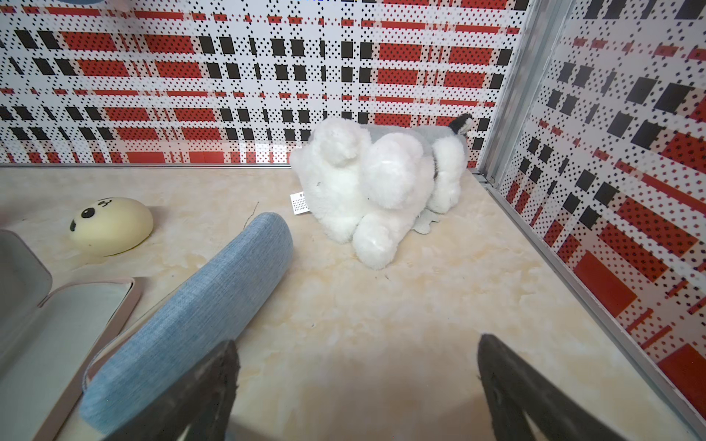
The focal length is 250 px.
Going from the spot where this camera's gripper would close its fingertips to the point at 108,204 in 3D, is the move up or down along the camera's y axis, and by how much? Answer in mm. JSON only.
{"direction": "up", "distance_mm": 64}

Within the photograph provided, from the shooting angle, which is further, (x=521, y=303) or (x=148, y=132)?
(x=148, y=132)

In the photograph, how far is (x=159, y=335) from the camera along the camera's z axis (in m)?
0.137

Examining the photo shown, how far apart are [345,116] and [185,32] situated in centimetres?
27.1

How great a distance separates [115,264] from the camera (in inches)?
10.85

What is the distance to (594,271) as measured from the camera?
0.302 meters

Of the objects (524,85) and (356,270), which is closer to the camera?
(356,270)

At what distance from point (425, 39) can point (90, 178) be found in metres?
0.595

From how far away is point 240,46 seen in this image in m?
0.390

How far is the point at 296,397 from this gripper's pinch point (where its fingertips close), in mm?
122

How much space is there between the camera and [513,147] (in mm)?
437

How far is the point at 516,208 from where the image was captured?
0.433m

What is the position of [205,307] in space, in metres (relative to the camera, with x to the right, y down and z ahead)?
(-0.095, 0.053, 0.158)

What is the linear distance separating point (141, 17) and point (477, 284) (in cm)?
57.2

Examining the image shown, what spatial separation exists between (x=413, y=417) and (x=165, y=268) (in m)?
0.283

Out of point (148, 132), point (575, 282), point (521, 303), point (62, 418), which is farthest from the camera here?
point (148, 132)

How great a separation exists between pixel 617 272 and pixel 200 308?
16.14 inches

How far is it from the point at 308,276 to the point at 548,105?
411mm

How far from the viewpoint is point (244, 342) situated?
21.3 cm

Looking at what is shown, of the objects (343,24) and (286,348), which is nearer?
(286,348)

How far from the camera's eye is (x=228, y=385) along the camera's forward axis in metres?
0.089

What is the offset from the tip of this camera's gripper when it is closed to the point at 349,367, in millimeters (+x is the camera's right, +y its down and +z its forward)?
(-5, 63, 105)

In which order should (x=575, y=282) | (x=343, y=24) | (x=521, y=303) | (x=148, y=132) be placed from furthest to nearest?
(x=148, y=132) > (x=343, y=24) > (x=575, y=282) > (x=521, y=303)

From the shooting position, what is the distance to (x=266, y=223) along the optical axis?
213mm

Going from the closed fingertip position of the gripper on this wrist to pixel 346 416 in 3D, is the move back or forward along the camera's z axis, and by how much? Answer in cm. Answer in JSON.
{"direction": "forward", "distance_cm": 8.0}

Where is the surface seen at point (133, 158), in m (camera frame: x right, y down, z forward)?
(-0.436, -0.110, 0.487)

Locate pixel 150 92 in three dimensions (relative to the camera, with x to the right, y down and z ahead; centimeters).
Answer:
(-34.7, -19.8, 42.0)
